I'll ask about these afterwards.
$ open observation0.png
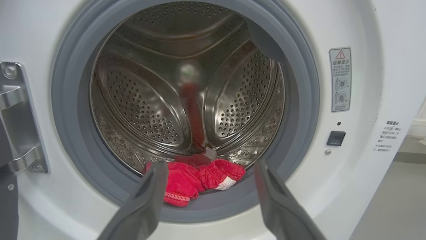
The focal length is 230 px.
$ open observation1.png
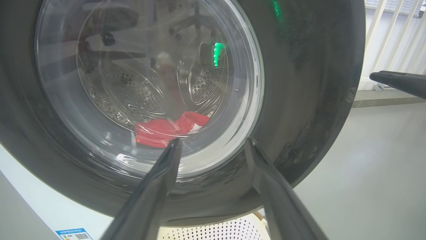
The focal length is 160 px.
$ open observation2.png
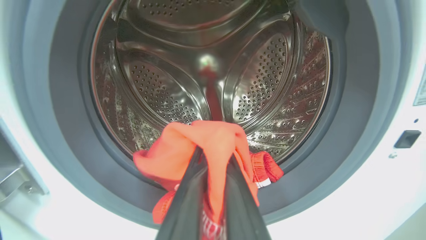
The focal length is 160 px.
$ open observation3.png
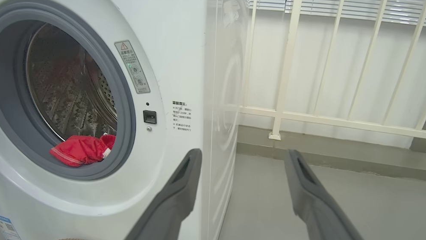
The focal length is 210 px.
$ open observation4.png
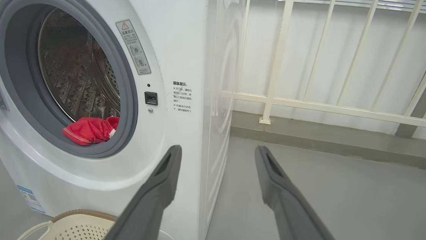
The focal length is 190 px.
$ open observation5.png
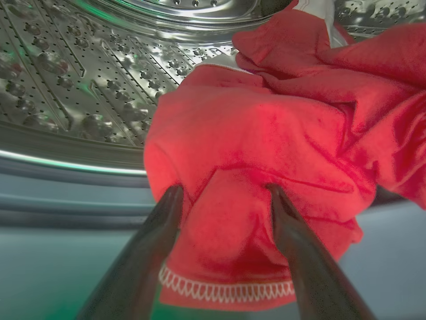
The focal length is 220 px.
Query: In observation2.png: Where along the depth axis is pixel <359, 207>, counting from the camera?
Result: 20.6cm from the camera.
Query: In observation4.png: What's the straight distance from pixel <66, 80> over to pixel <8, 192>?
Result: The distance is about 53.6cm.
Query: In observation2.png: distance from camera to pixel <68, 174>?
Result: Estimated at 15.3cm.
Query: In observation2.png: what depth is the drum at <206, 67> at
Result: The depth is 43.2cm.
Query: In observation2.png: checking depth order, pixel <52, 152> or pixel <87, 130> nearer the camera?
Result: Pixel <52, 152> is nearer.
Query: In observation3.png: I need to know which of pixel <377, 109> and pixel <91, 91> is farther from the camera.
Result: My answer is pixel <377, 109>.
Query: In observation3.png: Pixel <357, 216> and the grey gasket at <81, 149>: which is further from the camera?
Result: Looks like pixel <357, 216>.
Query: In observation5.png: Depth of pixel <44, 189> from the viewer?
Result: Roughly 12.3cm from the viewpoint.
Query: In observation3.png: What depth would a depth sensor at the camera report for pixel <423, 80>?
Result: It's about 96.6cm away.
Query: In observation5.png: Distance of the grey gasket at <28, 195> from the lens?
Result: It's about 11.8cm away.
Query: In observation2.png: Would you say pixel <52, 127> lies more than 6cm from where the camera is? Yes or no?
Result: Yes
